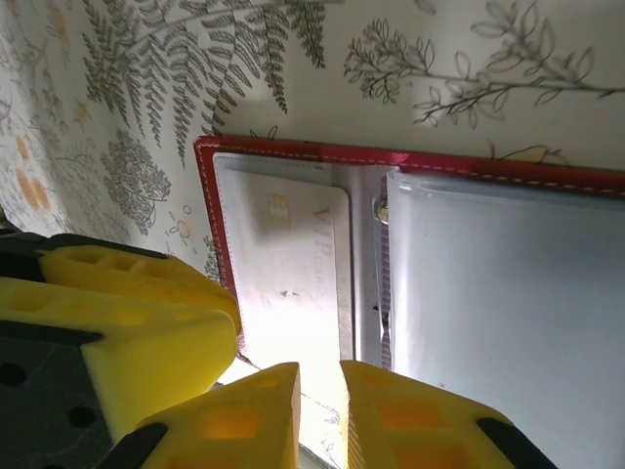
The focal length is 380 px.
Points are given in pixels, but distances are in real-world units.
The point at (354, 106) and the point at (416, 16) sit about twenty-five millimetres from each other.
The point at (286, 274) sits one hundred thirty-eight millimetres from the camera.
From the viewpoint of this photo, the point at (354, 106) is one hundred millimetres away.
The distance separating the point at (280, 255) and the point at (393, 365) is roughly fifty-three millimetres.
